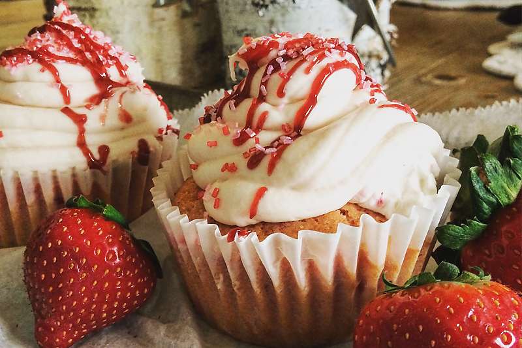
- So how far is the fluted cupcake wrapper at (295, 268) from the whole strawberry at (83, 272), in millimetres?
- 49 mm
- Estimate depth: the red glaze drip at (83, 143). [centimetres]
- 20 cm
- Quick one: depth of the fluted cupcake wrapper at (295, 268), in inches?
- 6 in
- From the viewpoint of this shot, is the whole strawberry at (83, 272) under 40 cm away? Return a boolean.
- True
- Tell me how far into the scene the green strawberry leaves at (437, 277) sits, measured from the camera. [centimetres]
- 15 cm
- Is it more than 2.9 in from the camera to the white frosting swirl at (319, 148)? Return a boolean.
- True
